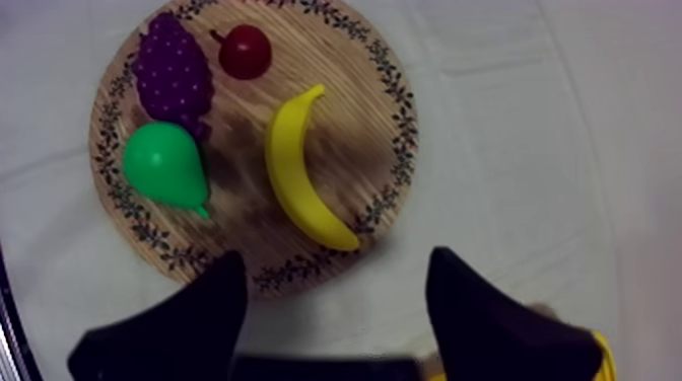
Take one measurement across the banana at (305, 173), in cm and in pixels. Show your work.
Real span ≈ 12.3 cm
Opposite edges: (289, 100), (321, 243)
Span in the image = √((321 - 289)² + (243 - 100)²) = 147 px
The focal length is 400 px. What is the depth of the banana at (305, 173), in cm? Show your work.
Distance = focal length × real span / span in the image = 400 × 12.3 / 147 = 33.5 cm
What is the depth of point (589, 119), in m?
0.435
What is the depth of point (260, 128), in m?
0.341
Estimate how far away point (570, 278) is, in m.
0.413
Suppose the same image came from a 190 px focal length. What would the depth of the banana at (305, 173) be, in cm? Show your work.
Distance = focal length × real span / span in the image = 190 × 12.3 / 147 = 15.9 cm
